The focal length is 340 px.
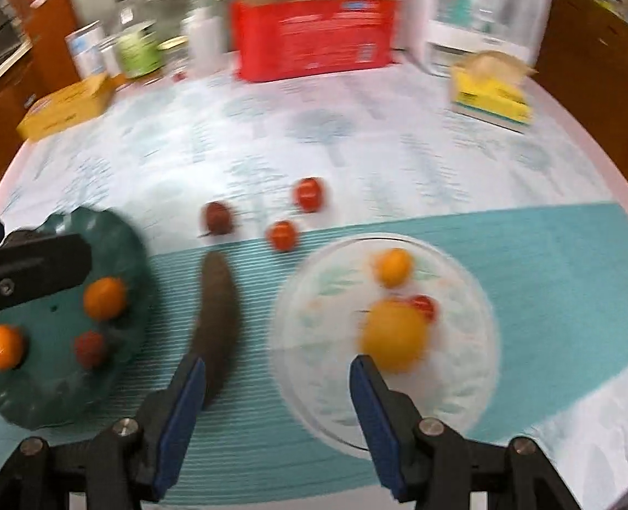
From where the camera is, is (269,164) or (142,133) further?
(142,133)

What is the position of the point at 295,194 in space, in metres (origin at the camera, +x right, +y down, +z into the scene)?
(-0.017, -0.057, 0.316)

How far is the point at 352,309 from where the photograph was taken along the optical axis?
0.896ft

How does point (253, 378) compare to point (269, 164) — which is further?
point (269, 164)

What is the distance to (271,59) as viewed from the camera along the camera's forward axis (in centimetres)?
45.1

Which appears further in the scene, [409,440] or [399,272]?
[399,272]

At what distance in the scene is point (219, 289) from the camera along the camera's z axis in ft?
0.81

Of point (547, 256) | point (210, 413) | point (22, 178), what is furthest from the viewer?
point (22, 178)

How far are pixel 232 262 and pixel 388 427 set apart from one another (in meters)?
0.24

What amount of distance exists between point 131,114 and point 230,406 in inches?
18.44

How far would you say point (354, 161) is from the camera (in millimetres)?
375

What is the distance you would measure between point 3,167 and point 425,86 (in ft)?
5.39

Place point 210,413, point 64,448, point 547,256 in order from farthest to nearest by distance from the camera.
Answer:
point 547,256 → point 210,413 → point 64,448

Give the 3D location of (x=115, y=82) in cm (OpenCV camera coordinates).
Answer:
(-36.9, -34.2, 50.0)

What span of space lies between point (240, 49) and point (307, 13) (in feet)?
0.39

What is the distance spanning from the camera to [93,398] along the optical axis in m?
0.19

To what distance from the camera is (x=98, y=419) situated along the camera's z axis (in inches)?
8.09

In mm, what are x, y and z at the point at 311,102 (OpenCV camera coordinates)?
(1, -220, 451)

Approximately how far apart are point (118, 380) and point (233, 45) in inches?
24.25

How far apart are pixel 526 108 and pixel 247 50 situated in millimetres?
434

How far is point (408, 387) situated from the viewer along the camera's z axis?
0.777 ft

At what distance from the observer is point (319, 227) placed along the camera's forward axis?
320 mm

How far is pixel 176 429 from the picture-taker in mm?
76
